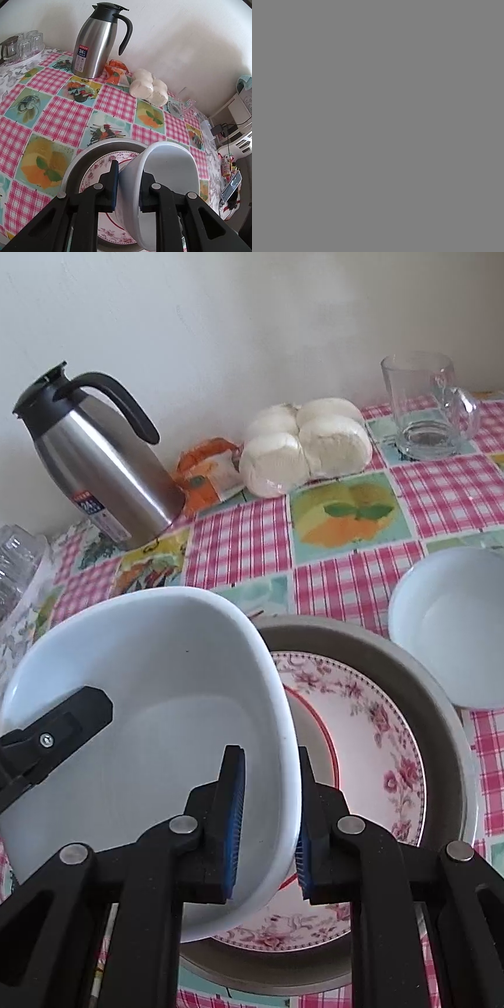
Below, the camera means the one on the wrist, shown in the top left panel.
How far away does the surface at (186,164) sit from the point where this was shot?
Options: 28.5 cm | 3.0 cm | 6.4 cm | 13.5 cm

13.5 cm

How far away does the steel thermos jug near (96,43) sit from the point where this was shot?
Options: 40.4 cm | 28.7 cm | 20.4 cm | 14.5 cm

28.7 cm

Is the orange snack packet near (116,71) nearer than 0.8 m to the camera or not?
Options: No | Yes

Yes

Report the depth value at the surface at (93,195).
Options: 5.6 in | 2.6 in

2.6 in

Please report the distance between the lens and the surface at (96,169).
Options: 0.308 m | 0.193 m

0.193 m

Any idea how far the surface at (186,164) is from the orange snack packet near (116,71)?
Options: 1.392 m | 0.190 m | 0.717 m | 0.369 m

0.369 m

